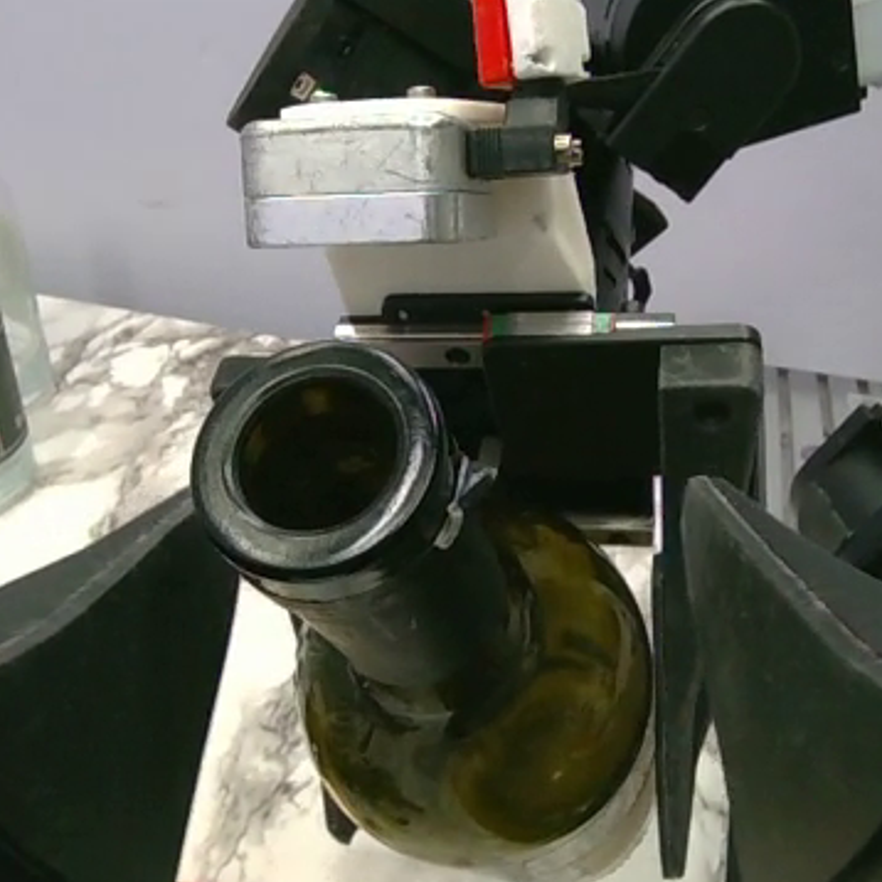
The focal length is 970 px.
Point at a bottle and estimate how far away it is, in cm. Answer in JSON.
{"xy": [474, 663], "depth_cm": 15.2}
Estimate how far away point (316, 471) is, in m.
0.120
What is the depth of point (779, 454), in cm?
64.5
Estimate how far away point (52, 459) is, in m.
0.597
